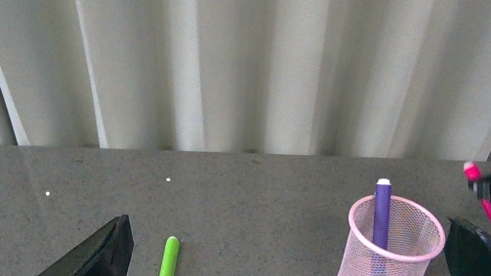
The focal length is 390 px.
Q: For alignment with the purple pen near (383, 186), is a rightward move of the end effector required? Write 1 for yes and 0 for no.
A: 1
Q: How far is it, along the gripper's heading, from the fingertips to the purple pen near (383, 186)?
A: Approximately 243 millimetres.
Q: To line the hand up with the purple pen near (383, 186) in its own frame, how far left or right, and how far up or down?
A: Right: 125 millimetres, down: 157 millimetres.
